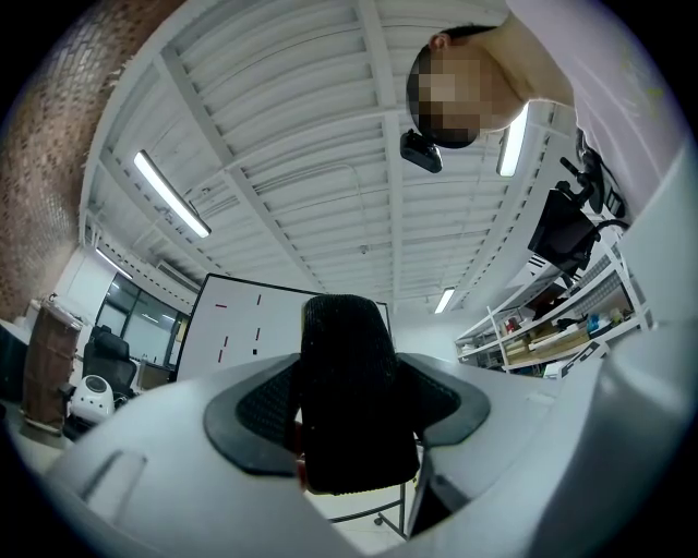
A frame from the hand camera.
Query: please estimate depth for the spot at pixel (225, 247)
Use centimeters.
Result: 236.4 cm
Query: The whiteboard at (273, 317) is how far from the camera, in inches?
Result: 33.4 in
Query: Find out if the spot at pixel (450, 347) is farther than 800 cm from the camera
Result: No
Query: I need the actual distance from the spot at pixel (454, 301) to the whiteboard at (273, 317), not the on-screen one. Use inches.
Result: 180.1 in
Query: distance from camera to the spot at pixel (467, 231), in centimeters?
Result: 215.8 cm
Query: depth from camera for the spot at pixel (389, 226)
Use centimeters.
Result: 212.1 cm
